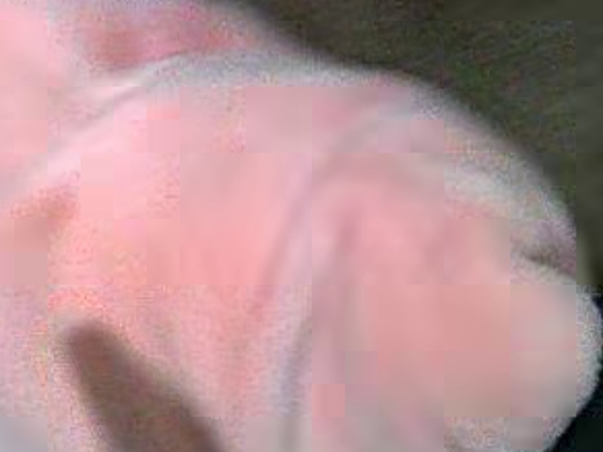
- Estimate the distance between the camera and the spot at pixel (x=422, y=298).
A) 30 millimetres
B) 85 millimetres
C) 17 millimetres
D) 50 millimetres
- B)
- Estimate the distance between the camera and the spot at pixel (x=331, y=302).
A) 58 millimetres
B) 92 millimetres
C) 146 millimetres
- B)
- Estimate the distance between the camera and the spot at pixel (x=91, y=252).
A) 121 millimetres
B) 57 millimetres
- A)
- Estimate the distance between the camera and the spot at pixel (x=135, y=9).
A) 162 millimetres
B) 288 millimetres
- A)
